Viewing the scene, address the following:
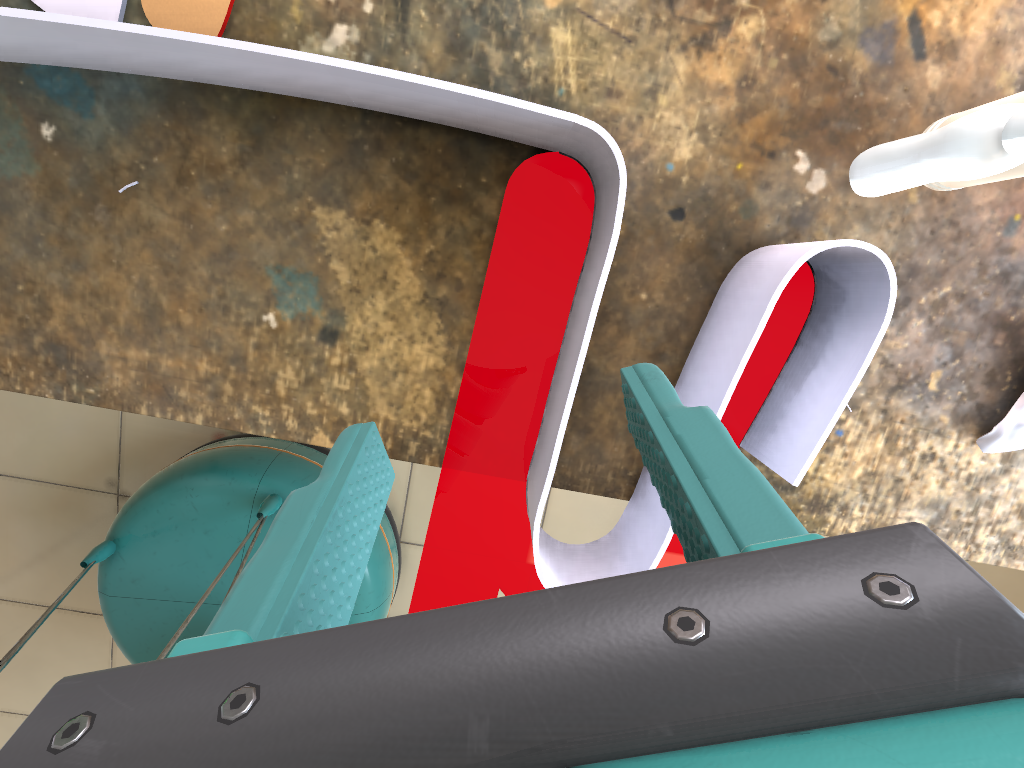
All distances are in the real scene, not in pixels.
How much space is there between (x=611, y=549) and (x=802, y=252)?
18.7 centimetres

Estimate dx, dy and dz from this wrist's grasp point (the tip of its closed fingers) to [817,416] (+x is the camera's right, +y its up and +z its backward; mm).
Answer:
(154, -4, -105)

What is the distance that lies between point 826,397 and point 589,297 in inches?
5.04

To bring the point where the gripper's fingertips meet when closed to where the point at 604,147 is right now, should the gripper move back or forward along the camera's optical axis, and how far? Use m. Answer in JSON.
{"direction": "forward", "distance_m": 0.074}

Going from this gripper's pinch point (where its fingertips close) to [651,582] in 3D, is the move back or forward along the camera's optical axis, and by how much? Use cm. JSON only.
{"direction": "back", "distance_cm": 9.1}

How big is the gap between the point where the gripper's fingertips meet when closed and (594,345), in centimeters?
15.8

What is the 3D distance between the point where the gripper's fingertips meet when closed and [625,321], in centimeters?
16.5

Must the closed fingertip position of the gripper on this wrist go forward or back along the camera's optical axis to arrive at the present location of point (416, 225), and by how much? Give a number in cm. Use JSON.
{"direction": "forward", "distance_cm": 13.0}

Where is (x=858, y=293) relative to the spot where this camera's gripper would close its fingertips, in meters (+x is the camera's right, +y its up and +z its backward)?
(0.173, 0.056, -0.104)

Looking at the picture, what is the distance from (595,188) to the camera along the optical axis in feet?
0.906

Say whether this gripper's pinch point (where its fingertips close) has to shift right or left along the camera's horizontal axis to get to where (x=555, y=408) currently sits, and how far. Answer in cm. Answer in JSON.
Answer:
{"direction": "right", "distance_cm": 2.5}

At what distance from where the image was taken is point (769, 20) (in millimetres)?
264

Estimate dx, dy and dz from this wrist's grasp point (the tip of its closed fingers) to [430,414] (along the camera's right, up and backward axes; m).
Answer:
(-0.045, -0.006, -0.153)

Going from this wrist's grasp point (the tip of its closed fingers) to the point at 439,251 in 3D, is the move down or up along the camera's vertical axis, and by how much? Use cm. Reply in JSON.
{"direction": "up", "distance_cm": 8.4}

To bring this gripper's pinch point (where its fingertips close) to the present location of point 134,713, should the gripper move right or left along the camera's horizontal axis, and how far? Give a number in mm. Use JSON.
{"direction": "left", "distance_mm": 41}

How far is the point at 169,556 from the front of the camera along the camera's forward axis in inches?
36.72

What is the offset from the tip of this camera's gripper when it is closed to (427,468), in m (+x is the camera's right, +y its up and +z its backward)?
(-0.178, -0.169, -0.965)

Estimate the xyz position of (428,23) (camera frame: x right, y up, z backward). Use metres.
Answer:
(-0.042, 0.181, -0.261)

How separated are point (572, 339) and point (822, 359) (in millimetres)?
131

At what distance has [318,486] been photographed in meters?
0.122
